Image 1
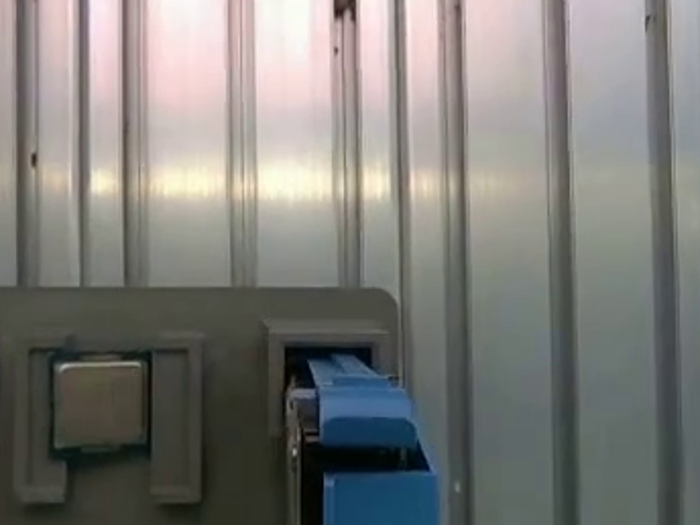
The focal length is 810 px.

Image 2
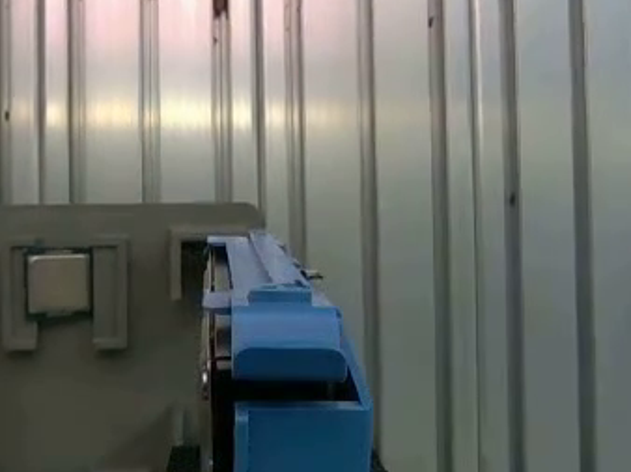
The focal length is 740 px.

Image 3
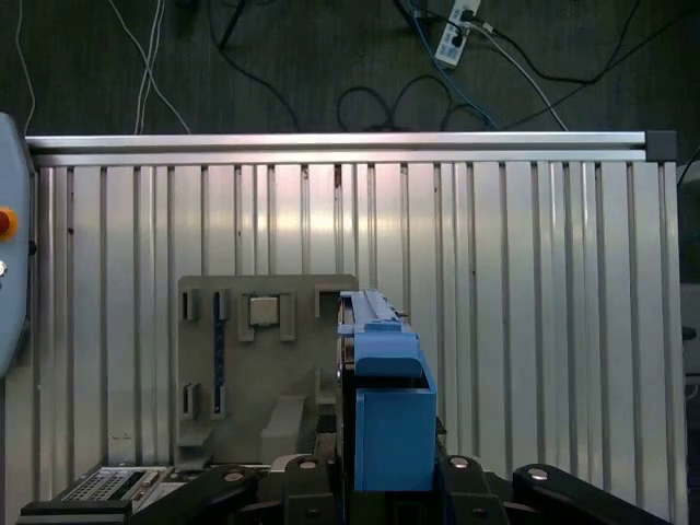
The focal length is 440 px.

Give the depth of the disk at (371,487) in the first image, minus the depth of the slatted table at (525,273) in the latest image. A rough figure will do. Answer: -15 in
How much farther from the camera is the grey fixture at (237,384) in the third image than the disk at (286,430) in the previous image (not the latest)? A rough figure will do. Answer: 15 in
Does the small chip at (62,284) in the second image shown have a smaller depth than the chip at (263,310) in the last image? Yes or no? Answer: yes
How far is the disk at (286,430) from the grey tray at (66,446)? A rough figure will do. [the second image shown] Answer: roughly 12 in
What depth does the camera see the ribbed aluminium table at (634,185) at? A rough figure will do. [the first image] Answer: roughly 12 in
